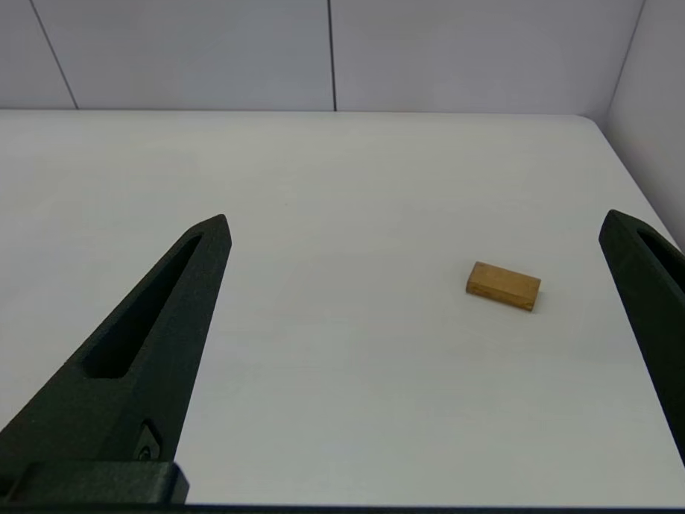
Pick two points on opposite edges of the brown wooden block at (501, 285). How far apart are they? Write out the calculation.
Physical size ≈ 5.8 cm
Opposite edges: (470, 276), (537, 295)
Size in the image = √((537 − 470)² + (295 − 276)²) = 70 px
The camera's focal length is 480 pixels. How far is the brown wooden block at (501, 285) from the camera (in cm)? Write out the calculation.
Distance from the camera = focal length × physical size / size in the image = 480 × 5.8 / 70 = 39.8 cm
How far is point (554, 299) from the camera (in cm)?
41.8
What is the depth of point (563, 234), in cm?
48.9
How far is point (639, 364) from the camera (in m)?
0.363
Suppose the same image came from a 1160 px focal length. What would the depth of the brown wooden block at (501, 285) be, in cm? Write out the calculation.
Distance from the camera = focal length × physical size / size in the image = 1160 × 5.8 / 70 = 96.1 cm
